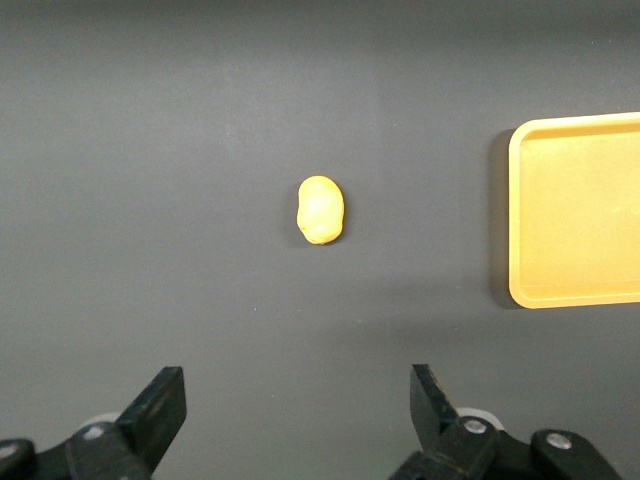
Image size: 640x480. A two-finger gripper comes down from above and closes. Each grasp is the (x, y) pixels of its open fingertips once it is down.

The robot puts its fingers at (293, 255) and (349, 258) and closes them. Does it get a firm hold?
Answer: No

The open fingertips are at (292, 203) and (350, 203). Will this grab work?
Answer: Yes

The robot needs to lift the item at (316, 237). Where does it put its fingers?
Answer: [[291, 209], [350, 210]]

